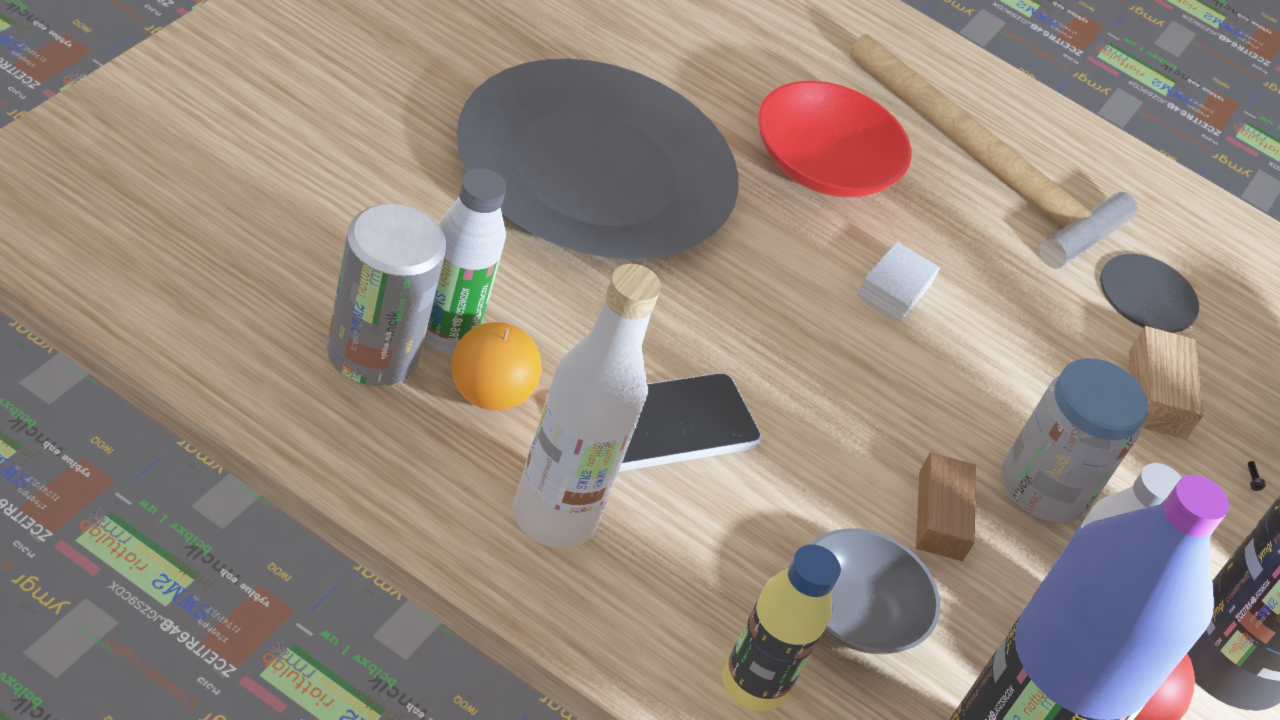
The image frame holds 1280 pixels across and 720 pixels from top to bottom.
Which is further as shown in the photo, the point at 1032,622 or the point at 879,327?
the point at 879,327

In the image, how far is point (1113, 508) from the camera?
1.27 metres

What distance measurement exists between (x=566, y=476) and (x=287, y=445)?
0.20m

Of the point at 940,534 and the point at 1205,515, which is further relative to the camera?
the point at 940,534

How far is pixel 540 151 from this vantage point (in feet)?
5.12

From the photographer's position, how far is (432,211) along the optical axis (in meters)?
1.49

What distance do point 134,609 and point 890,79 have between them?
42.08 inches

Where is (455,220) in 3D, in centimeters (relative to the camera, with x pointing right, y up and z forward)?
(-12.5, 9.5, 132.0)

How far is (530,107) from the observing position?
1587 millimetres

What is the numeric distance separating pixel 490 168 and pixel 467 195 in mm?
222

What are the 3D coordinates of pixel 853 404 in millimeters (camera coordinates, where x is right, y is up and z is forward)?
(161, -34, 1464)

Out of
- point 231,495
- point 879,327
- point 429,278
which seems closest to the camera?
point 429,278

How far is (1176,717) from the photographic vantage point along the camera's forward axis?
4.200 ft

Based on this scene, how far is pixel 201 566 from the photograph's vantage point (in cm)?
225.9

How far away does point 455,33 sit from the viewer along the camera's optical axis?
1.64 metres

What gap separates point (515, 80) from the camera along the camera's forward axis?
159.3 cm

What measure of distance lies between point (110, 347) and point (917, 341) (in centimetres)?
61.2
